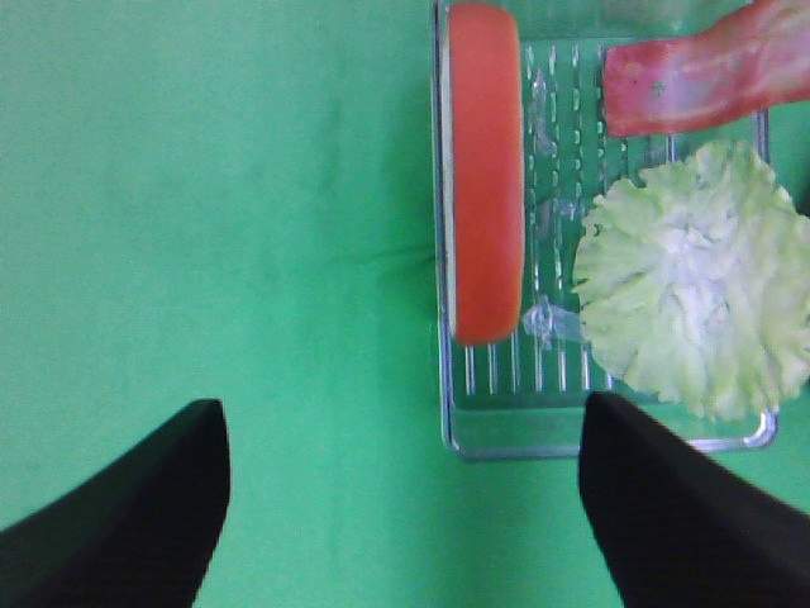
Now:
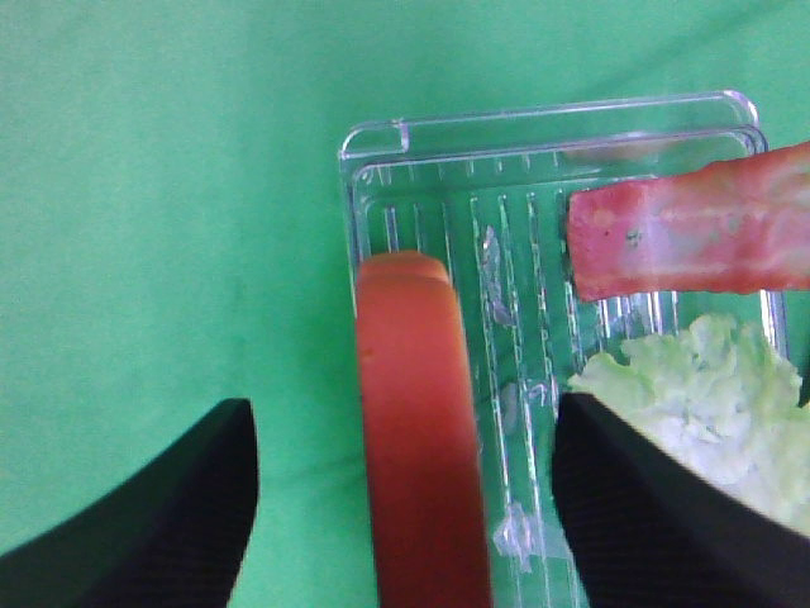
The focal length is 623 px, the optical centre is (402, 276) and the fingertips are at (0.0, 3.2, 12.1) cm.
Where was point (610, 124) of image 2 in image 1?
out of view
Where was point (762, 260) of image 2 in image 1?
[753, 85]
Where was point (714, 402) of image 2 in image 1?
[710, 212]
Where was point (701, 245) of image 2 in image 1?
[710, 88]
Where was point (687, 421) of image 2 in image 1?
[688, 231]
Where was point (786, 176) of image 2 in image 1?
[775, 12]
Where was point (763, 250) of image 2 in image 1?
[755, 77]
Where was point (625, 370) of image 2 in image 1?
[641, 192]
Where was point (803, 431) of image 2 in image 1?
[774, 216]
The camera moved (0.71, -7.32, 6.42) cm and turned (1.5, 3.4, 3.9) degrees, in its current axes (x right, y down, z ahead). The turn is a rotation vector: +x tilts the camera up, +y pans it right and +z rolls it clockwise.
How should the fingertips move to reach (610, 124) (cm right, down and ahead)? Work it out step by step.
In image 1: out of view, so can't triangulate
Depth by eye ≈ 24.2 cm
Right of the camera = (x − centre x) × depth / focal length = (610 − 402) × 24.2 / 623 = 8.1 cm
Down from the camera = (y − centre y) × depth / focal length = (124 − 276) × 24.2 / 623 = -5.9 cm
From the fingertips = (right, down, depth) − fingertips = (8.1, -5.9, 24.2) − (0.0, 3.2, 12.1) = (8.1, -9.1, 12.1) cm
Is that point where the fingertips would close? no
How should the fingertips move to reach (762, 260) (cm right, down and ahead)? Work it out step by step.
In image 1: (753, 85)
Lens distortion: small
Corrected for the turn = (753, 85) rotated by (-1.5, -3.4, -3.9) degrees = (691, 87)
Parallax in y = 87 − 260 = -173 px
Pixels from centre = 87 − 276 = -189 px
Depth = (focal length × move down − pixels from centre × move ahead) / parallax = (623 × (-7.32) − (-189) × 6.42) / (-173) = (-4560.36 − (-1213.38)) / (-173) = -3346.98 / (-173) = 19.3 cm
Right of the camera = (x − centre x) × depth / focal length = (762 − 402) × 19.3 / 623 = 11.2 cm
Down from the camera = (y − centre y) × depth / focal length = (260 − 276) × 19.3 / 623 = -0.5 cm
From the fingertips = (right, down, depth) − fingertips = (11.2, -0.5, 19.3) − (0.0, 3.2, 12.1) = (11.2, -3.7, 7.2) cm
Is that point where the fingertips would close? no
